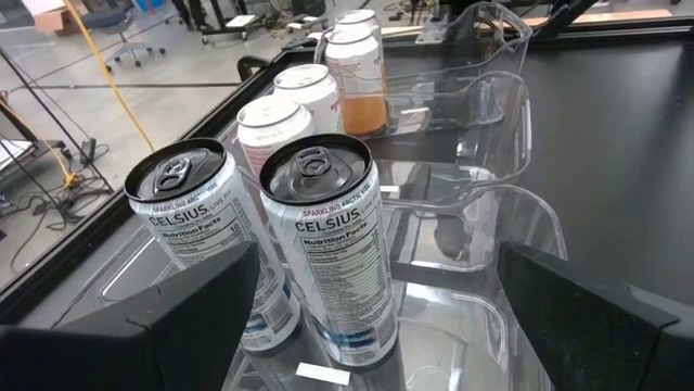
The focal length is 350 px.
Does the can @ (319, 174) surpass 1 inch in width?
Yep
